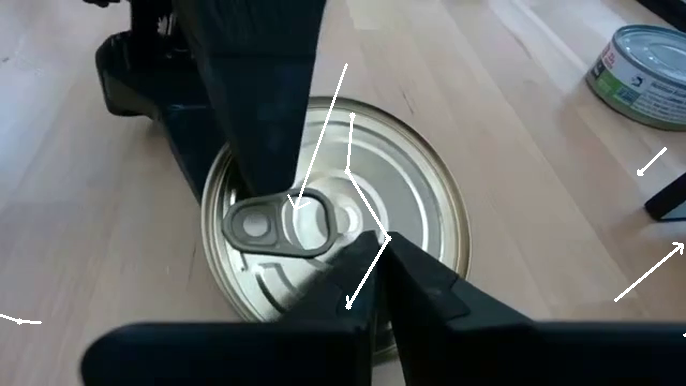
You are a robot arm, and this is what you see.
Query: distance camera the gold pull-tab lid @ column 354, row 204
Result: 5 inches
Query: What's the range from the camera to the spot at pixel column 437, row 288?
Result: 3 inches
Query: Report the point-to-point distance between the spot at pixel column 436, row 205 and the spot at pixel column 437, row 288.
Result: 2 inches
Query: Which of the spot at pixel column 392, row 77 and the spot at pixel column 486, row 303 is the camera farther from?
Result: the spot at pixel column 392, row 77
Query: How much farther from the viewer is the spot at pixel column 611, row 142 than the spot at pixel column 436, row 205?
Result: 3 inches
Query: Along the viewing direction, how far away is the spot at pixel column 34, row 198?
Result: 5 inches
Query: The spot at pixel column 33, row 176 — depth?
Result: 5 inches
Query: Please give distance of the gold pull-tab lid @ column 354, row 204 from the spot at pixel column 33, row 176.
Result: 5 inches
